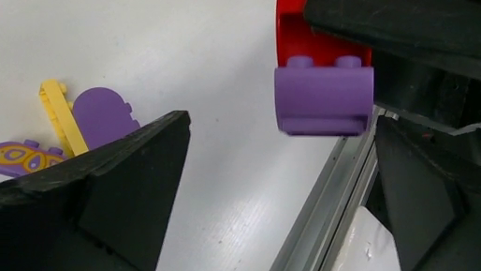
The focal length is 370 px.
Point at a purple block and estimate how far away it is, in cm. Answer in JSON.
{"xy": [320, 101], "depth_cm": 11.5}
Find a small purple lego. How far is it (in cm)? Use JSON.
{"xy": [17, 158], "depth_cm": 24.3}
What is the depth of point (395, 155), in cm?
12.3
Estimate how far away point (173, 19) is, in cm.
38.2
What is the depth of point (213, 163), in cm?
36.0
